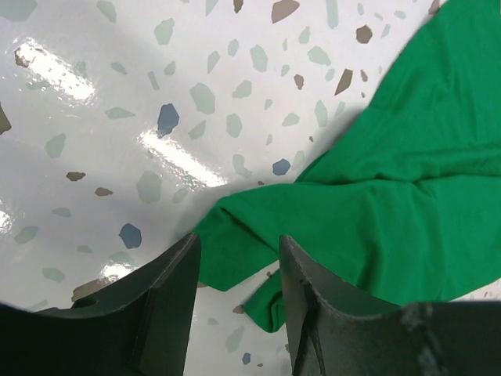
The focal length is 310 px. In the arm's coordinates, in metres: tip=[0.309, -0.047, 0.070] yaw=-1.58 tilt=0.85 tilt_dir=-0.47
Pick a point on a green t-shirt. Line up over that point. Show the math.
Green t-shirt: at (391, 180)
Spot straight below the gripper: (204, 221)
Error right in the image ≈ 0.156 m
Error up in the image ≈ 0.022 m
Image right, in the arm's axes = (cos(yaw), sin(yaw)) = (cos(-1.58), sin(-1.58)) = (-0.009, -1.000)
Image up, in the arm's axes = (-sin(yaw), cos(yaw)) = (1.000, -0.009)
Move = error right · image right + error up · image up = 0.156 · (-0.009, -1.000) + 0.022 · (1.000, -0.009) = (0.021, -0.156) m
Target = tip + move = (0.309, -0.047) + (0.021, -0.156) = (0.330, -0.203) m
Length of the move = √(0.021² + (-0.156)²) = 0.157 m
Already lined up (within 0.02 m)? 0.157 ≥ 0.02, so no
